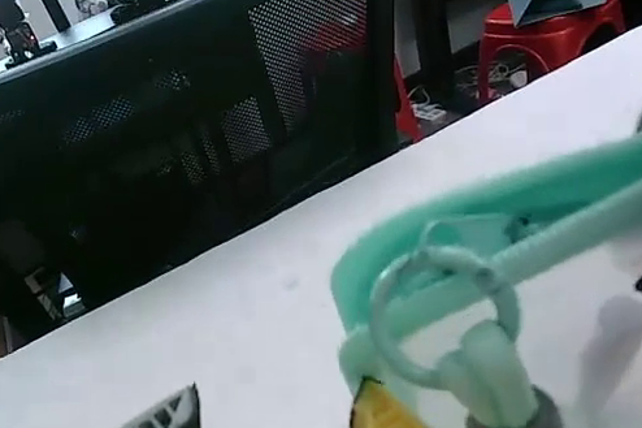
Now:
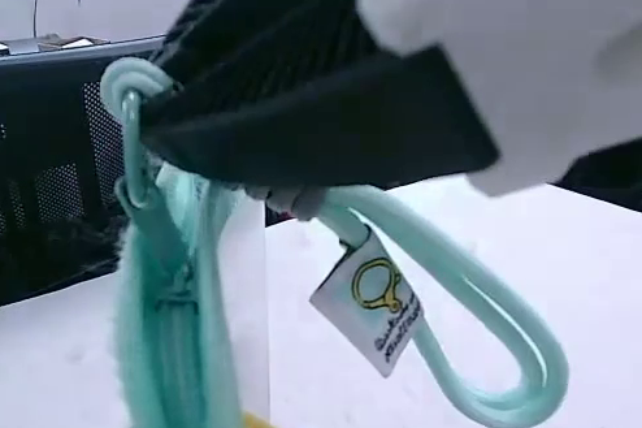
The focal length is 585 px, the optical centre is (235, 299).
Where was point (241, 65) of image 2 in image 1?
moved
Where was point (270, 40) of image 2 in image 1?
moved
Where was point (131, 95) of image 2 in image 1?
moved
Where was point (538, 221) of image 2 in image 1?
out of view
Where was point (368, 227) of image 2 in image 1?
moved
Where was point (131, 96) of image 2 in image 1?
moved
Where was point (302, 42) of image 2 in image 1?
moved
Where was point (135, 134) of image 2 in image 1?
moved
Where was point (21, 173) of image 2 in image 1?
[209, 117]
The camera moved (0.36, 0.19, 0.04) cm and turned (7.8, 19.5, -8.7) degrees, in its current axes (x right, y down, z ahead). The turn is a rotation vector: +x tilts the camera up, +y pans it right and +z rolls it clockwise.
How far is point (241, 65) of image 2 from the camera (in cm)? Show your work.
In image 1: it moved, so can't triangulate
Depth by eye ≈ 11.4 cm
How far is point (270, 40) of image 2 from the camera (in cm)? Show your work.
In image 1: it moved, so can't triangulate
Depth by eye ≈ 11.1 cm
